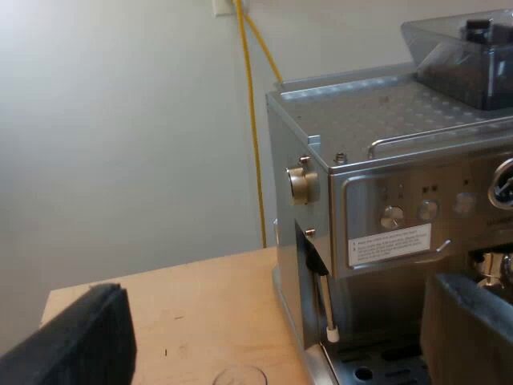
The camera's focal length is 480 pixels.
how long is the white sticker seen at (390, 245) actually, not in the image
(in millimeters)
69
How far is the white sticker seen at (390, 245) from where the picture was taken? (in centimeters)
38.5
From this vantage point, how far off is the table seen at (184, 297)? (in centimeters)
75.9
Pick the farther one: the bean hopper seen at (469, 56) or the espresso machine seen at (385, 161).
bean hopper
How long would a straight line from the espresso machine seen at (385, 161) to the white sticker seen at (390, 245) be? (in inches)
2.9
